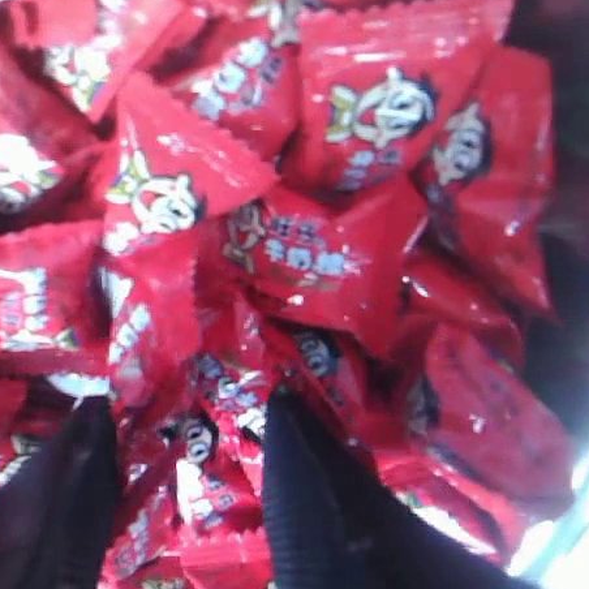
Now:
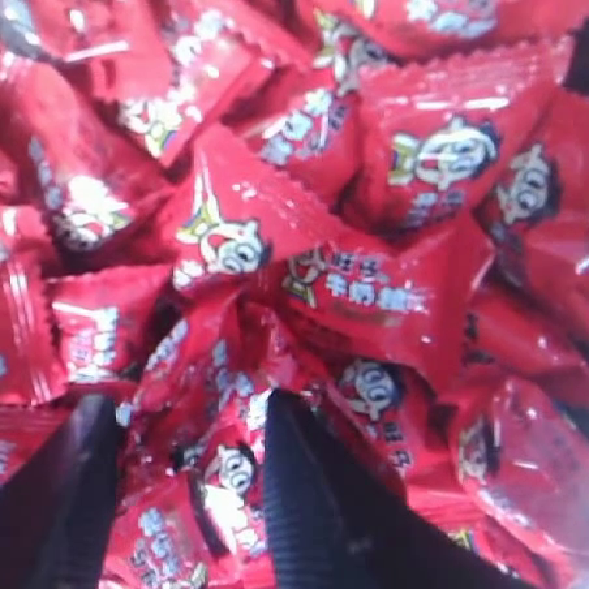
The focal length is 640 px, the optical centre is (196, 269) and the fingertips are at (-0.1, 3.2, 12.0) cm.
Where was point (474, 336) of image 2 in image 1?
[408, 301]
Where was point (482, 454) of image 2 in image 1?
[422, 407]
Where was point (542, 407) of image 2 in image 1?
[478, 354]
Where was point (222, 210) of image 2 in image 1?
[150, 164]
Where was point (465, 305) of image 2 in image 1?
[400, 270]
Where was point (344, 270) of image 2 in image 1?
[282, 235]
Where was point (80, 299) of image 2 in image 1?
[5, 261]
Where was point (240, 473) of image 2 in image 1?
[199, 442]
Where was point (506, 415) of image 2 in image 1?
[441, 365]
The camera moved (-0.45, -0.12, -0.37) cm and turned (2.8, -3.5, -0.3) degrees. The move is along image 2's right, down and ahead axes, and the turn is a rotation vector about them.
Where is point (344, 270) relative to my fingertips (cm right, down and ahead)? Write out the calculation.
In image 1: (282, 235)
Lens distortion: small
Corrected for the turn = (282, 235) rotated by (-2.8, 3.5, 0.3) degrees = (322, 267)
Shift in x = 322 - 344 = -22 px
Pixels from centre = 322 - 196 = 126 px
Depth = (focal length * move right - pixels from centre * move ahead) / shift = (640 * (-0.45) - 126 * (-0.37)) / (-22) = (-288 - (-46.62)) / (-22) = -241.38 / (-22) = 11.0 cm
Right of the camera = (x - centre x) * depth / focal length = (344 - 196) * 11.0 / 640 = 2.5 cm
Down from the camera = (y - centre y) * depth / focal length = (270 - 269) * 11.0 / 640 = 0.0 cm
From the fingertips = (right, down, depth) - fingertips = (2.5, 0.0, 11.0) - (-0.1, 3.2, 12.0) = (2.6, -3.2, -1.0) cm
Would closing now pinch that exact spot? no
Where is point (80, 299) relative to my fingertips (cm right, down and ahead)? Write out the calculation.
In image 1: (5, 261)
Lens distortion: small
Corrected for the turn = (5, 261) rotated by (-2.8, 3.5, 0.3) degrees = (47, 291)
Shift in x = 47 - 80 = -33 px
Pixels from centre = 47 - 196 = -149 px
Depth = (focal length * move right - pixels from centre * move ahead) / shift = (640 * (-0.45) - (-149) * (-0.37)) / (-33) = (-288 - 55.13) / (-33) = -343.13 / (-33) = 10.4 cm
Right of the camera = (x - centre x) * depth / focal length = (80 - 196) * 10.4 / 640 = -1.9 cm
Down from the camera = (y - centre y) * depth / focal length = (299 - 269) * 10.4 / 640 = 0.5 cm
From the fingertips = (right, down, depth) - fingertips = (-1.9, 0.5, 10.4) - (-0.1, 3.2, 12.0) = (-1.8, -2.7, -1.6) cm
Would closing now pinch that exact spot? no
